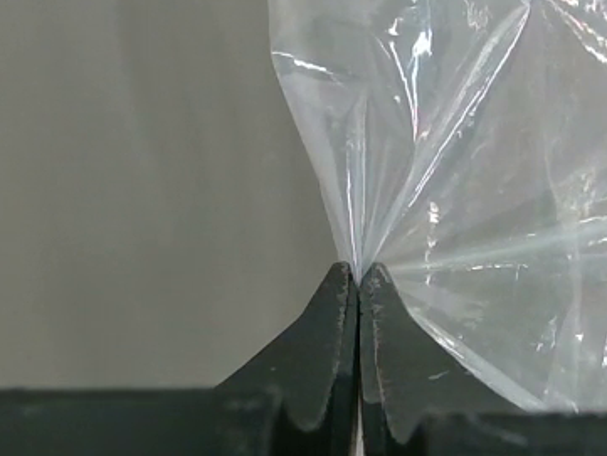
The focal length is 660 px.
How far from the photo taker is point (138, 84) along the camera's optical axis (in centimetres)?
18.5

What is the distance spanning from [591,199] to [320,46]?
101mm

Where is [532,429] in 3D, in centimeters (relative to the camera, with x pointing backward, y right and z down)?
(-3.2, 1.1, 1.0)

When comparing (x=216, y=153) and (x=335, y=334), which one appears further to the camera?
(x=216, y=153)

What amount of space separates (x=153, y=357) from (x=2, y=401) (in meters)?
0.159

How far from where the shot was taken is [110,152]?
185 mm

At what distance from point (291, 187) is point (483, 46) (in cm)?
7.5

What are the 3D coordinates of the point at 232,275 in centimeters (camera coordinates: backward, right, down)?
(-19.3, -2.0, 1.3)

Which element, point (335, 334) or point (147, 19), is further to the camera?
point (147, 19)

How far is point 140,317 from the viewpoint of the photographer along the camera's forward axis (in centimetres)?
18.9

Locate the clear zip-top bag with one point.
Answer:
(599, 127)

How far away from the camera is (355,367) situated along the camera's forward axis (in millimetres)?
93

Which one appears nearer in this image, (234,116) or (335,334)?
(335,334)

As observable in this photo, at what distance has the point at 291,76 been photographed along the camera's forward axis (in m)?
0.192

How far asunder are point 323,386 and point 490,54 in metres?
0.151

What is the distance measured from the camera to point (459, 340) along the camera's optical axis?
204 millimetres

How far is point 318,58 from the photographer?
19.3 centimetres

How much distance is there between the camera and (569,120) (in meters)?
0.208
